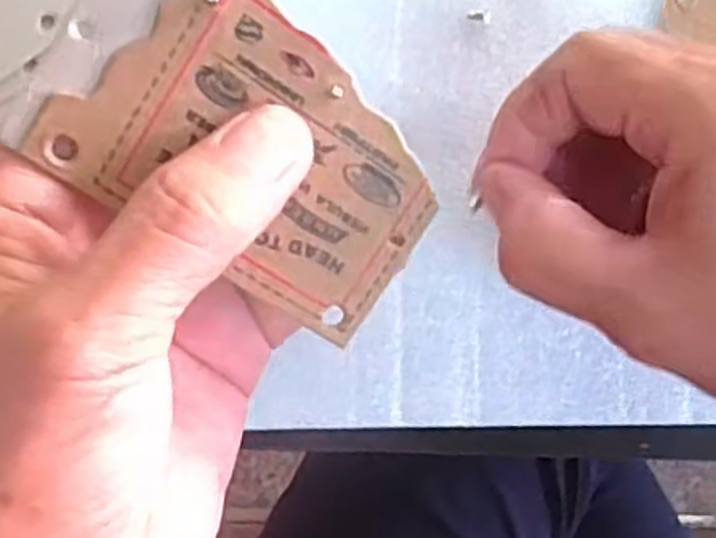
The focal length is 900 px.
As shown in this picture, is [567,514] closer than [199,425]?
No

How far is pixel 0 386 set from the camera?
175 millimetres

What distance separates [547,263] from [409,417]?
83mm

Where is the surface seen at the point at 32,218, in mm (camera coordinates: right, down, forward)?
(-66, -10, 201)

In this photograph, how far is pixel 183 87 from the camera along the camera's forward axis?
7.92 inches

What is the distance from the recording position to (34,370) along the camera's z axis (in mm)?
172

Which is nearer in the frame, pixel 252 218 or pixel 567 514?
pixel 252 218

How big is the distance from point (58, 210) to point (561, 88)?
116 mm

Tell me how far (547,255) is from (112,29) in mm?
103

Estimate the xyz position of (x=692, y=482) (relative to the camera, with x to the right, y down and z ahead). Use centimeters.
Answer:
(38.4, 24.5, 97.7)

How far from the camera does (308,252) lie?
20.9 cm

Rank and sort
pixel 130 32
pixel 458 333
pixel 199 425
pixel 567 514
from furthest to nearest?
1. pixel 567 514
2. pixel 458 333
3. pixel 199 425
4. pixel 130 32

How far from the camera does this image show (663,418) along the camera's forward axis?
261 millimetres

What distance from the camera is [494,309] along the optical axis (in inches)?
10.76

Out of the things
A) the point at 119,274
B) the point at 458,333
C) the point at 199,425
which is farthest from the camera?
the point at 458,333

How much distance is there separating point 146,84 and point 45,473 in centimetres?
8.2

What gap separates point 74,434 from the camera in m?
0.173

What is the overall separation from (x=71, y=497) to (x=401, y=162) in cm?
9.7

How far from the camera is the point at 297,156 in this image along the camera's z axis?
0.196 m

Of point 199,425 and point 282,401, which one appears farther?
point 282,401

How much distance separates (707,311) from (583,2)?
13.4 cm

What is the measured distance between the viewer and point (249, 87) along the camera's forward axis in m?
0.201

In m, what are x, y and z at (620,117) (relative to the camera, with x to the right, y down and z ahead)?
(0.060, -0.035, 0.204)
